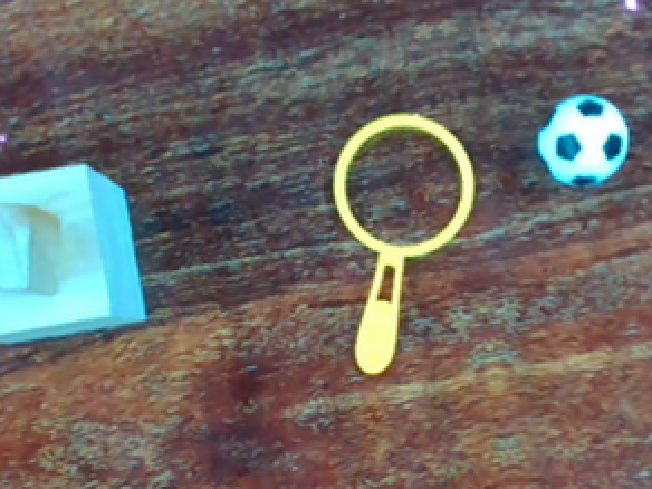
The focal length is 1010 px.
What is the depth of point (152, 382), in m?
0.43
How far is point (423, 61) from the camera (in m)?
0.42
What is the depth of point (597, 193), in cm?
42.0
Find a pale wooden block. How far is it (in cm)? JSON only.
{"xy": [36, 255], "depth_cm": 34.8}
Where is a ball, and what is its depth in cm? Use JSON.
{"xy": [583, 139], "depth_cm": 38.7}
